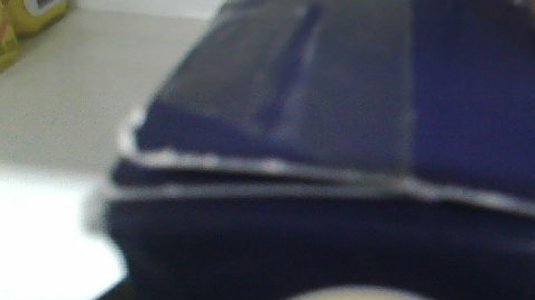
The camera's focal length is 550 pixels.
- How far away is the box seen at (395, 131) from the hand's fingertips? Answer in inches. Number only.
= 2.9
